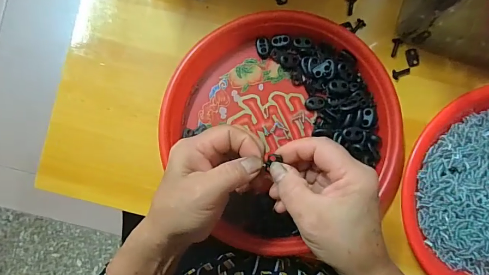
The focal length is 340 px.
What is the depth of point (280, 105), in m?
0.34
